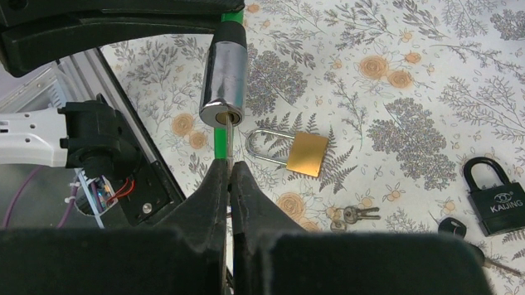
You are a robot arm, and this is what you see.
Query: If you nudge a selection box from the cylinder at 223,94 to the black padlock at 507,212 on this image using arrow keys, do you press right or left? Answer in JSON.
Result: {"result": "right"}
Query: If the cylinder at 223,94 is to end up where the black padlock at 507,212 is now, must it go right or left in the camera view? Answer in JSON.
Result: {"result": "right"}
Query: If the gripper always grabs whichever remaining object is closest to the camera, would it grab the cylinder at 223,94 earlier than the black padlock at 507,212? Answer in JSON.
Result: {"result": "yes"}
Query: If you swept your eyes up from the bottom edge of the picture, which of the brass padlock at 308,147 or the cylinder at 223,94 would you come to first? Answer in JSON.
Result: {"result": "the brass padlock"}
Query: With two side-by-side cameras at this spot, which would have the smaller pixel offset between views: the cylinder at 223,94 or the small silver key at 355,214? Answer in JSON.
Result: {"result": "the small silver key"}
